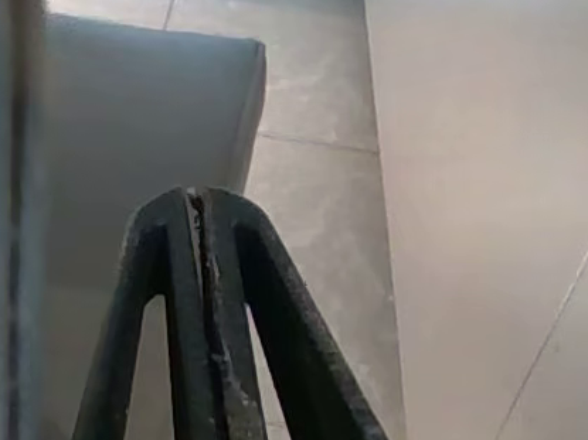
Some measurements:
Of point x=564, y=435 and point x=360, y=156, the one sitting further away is point x=360, y=156.
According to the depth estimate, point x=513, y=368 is 66.1 centimeters from the camera.
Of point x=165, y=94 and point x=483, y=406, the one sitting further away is point x=483, y=406.
